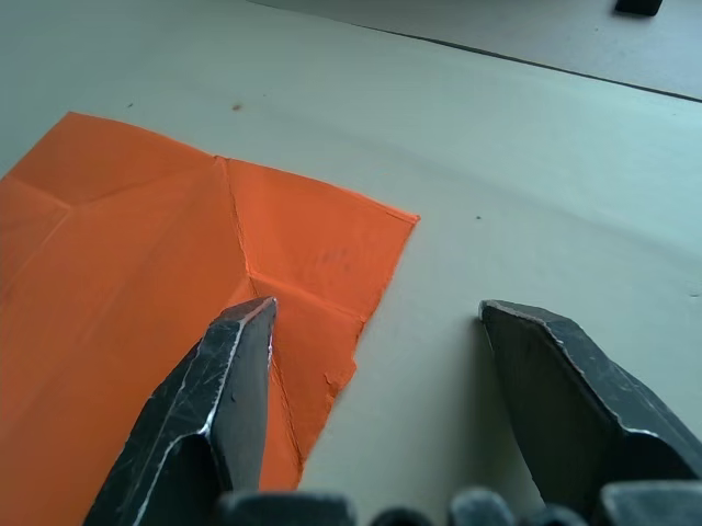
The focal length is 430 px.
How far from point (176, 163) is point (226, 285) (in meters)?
0.054

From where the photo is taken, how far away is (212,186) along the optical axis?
139mm

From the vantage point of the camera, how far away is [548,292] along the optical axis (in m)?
0.107

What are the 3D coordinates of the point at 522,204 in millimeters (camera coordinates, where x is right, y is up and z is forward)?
(49, 16, 121)

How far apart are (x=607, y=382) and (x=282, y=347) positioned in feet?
0.234

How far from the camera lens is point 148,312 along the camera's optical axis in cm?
12.0

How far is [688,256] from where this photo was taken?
4.18 inches

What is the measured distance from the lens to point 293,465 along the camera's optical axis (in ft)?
0.308

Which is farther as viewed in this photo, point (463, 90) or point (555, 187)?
point (463, 90)

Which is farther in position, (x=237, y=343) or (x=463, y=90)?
(x=463, y=90)

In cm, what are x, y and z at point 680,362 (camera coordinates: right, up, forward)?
(7.3, -2.3, 9.3)

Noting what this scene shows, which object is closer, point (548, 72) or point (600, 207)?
point (600, 207)

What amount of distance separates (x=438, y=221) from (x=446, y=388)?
4.6cm

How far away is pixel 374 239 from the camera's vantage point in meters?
0.121

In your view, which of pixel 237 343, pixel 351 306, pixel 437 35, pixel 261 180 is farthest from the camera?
pixel 437 35

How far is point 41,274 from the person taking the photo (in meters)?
0.132

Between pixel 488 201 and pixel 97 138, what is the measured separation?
0.144 m

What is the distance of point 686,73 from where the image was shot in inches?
5.49

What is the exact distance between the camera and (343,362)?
104 millimetres

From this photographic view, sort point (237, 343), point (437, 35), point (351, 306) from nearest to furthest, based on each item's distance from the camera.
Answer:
point (237, 343)
point (351, 306)
point (437, 35)

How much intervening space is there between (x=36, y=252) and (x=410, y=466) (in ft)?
0.432

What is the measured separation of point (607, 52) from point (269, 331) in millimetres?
150

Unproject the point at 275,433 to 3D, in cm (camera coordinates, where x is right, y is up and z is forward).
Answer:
(-1.7, -3.9, 9.7)
